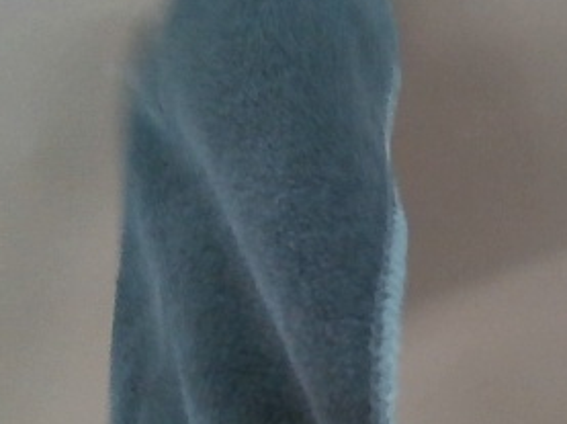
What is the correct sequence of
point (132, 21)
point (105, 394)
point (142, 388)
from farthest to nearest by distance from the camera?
point (105, 394)
point (132, 21)
point (142, 388)

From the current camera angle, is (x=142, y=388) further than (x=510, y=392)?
No

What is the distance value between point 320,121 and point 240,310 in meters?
0.066

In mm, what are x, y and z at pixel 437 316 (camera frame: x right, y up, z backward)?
(99, -67, -503)

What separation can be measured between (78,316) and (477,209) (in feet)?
0.808

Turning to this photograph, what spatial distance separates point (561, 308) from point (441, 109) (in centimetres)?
16.1

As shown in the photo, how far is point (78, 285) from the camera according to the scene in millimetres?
483

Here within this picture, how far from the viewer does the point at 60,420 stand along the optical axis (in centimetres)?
51.4

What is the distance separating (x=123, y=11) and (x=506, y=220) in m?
0.244

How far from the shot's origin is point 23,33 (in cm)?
43.8

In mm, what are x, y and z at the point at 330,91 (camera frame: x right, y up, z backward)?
(16, 39, -265)

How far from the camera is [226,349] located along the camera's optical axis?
8.52 inches

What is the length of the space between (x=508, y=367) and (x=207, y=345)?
351 mm

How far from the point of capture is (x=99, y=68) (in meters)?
0.445

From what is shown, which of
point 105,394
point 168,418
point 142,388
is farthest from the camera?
point 105,394

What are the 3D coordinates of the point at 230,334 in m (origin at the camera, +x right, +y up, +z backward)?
(-0.014, -0.033, -0.218)

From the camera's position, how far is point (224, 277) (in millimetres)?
231

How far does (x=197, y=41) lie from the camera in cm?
32.6

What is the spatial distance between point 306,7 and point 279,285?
169 mm

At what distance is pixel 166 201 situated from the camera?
27.3cm

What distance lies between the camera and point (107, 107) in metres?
0.451

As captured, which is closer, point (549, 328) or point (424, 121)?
point (424, 121)
